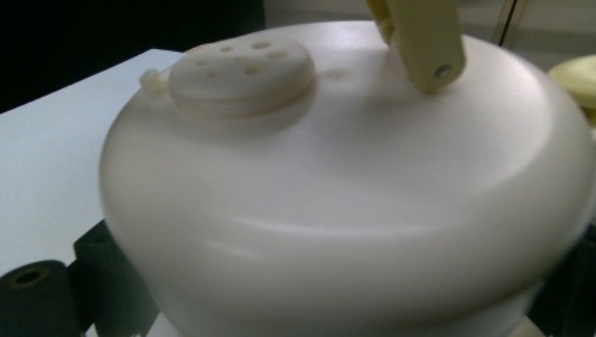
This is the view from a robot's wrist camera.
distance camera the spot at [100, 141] 10.6 in
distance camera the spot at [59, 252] 6.9 in
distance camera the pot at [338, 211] 1.6 in
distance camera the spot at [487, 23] 43.9 in
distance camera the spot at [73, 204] 8.1 in
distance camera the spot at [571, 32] 40.8 in
